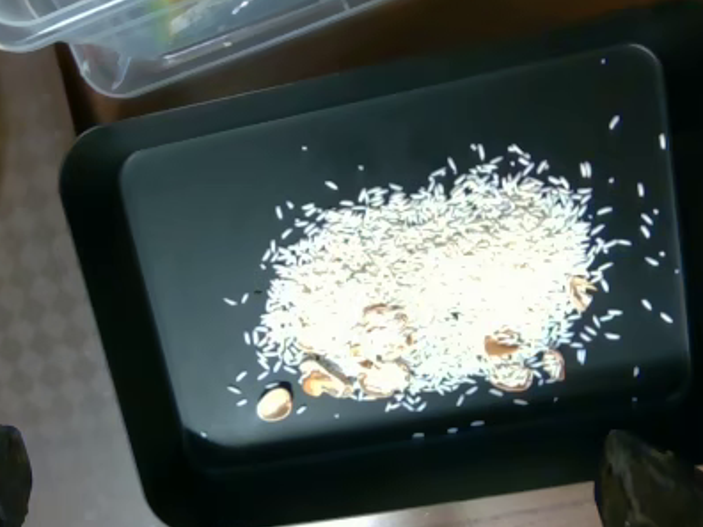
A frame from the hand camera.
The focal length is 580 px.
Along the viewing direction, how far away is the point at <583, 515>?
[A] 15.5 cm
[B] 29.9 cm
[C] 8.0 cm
B

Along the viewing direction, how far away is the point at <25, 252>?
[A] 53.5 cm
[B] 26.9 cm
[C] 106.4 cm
B

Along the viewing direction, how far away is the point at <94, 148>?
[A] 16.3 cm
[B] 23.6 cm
B

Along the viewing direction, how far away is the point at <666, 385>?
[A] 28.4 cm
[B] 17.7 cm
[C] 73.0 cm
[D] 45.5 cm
A

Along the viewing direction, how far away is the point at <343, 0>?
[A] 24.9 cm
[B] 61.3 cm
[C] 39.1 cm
A

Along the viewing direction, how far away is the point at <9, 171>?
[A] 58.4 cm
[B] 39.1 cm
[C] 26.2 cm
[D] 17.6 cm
C

